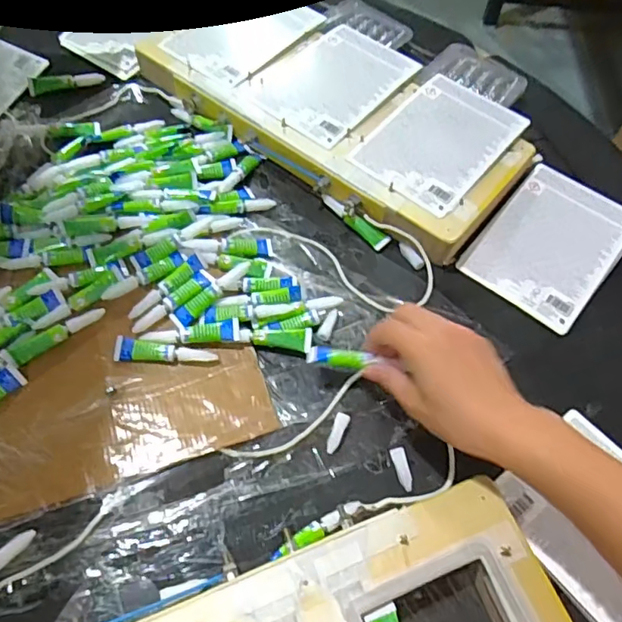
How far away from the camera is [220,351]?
17.97 inches

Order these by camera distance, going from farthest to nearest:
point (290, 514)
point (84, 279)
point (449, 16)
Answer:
point (449, 16), point (84, 279), point (290, 514)

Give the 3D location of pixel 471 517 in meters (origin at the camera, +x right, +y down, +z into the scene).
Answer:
(0.109, 0.141, 0.369)

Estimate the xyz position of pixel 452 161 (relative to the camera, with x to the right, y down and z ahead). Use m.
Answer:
(0.139, -0.146, 0.530)

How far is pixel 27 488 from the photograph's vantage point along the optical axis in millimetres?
397

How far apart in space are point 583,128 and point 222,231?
436 mm

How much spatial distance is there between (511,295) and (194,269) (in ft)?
0.959

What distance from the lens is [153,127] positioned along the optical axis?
58.9cm

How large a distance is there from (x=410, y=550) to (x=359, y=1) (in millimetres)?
661

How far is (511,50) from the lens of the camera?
6.841ft

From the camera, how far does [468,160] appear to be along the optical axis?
1.740 feet

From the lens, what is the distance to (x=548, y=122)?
63.3cm

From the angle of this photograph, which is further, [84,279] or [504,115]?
[504,115]

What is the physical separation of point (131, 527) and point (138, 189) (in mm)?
300

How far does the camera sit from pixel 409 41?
0.681 meters

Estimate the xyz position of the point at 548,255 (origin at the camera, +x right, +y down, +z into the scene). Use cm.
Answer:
(22.9, -5.4, 52.1)

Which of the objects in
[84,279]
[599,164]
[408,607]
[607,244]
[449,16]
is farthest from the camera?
[449,16]

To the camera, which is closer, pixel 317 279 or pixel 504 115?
pixel 317 279

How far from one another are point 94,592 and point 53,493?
0.250 ft

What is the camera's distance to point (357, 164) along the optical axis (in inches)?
20.91

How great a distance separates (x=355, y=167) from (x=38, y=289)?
308 millimetres

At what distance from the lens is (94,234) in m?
0.495

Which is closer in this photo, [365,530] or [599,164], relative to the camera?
[365,530]
